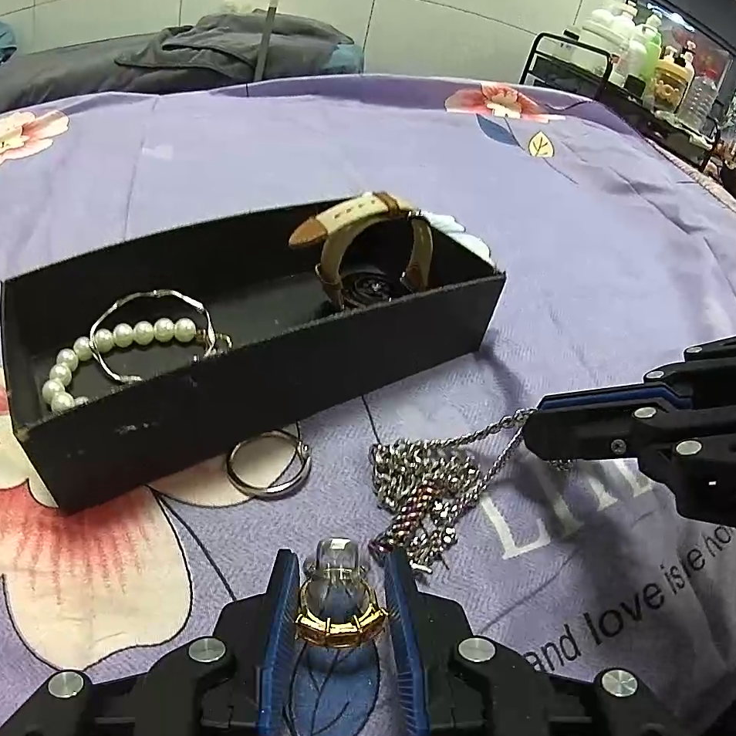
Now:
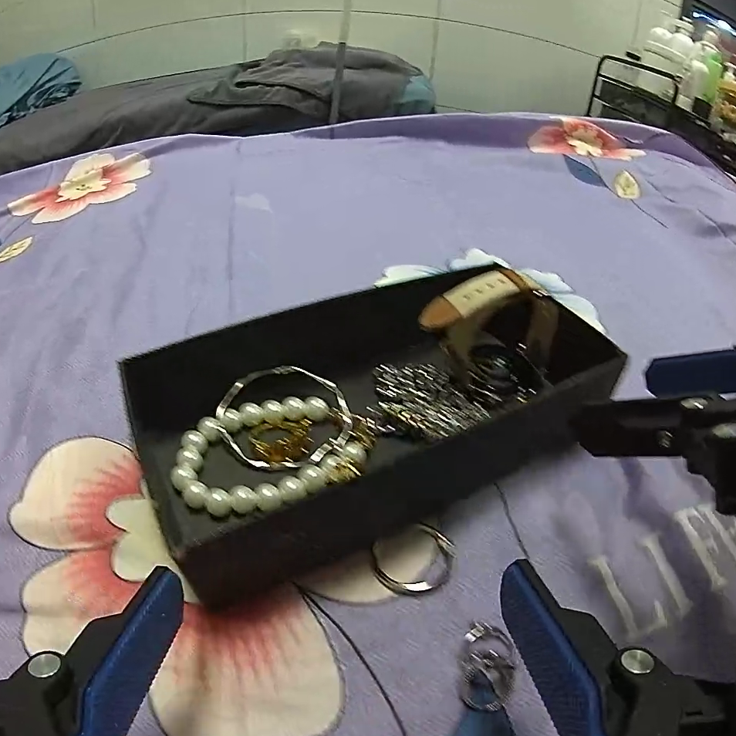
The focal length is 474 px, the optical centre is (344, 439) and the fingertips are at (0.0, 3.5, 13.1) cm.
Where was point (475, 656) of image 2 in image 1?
[327, 569]
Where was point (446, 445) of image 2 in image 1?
[298, 336]
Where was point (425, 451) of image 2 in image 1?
[275, 339]
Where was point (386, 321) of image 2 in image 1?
[265, 250]
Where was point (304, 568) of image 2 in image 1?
[160, 472]
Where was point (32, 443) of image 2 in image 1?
out of view
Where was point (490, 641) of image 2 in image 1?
[343, 555]
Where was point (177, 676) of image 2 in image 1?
[32, 579]
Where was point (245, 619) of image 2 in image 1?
[99, 521]
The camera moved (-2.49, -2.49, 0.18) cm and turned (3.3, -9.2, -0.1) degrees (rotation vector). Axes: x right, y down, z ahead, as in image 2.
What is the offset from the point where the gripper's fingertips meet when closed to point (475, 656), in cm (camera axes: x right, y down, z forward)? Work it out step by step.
In image 1: (327, 569)
Lens distortion: too large to triangulate
Depth ~ 14.4 cm
Right of the camera ~ 4.4 cm
Down from the camera ~ 7.3 cm
From the fingertips = (right, down, depth) - fingertips = (4.4, 7.3, 14.4) - (0.0, 3.5, 13.1) = (4.4, 3.8, 1.3) cm
Would closing now pinch that exact spot? no
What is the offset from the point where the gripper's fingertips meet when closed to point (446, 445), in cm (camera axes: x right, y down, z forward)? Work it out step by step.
In image 1: (298, 336)
Lens distortion: small
Without the rotation = (298, 336) rotated by (-3.3, 9.2, 0.1) degrees = (375, 365)
Parallax in y = 365 - 445 = -80 px
Pixels from centre = 365 - 439 = -74 px
Depth = (focal length * move down - pixels from centre * move ahead) / parallax = (474 * (-2.49) - (-74) * 0.18) / (-80) = (-1180.26 - (-13.32)) / (-80) = -1166.94 / (-80) = 14.6 cm
Right of the camera = (x - centre x) * depth / focal length = (446 - 344) * 14.6 / 474 = 3.1 cm
Down from the camera = (y - centre y) * depth / focal length = (445 - 439) * 14.6 / 474 = 0.2 cm
From the fingertips = (right, down, depth) - fingertips = (3.1, 0.2, 14.6) - (0.0, 3.5, 13.1) = (3.1, -3.3, 1.5) cm
Would closing now pinch that exact spot? no
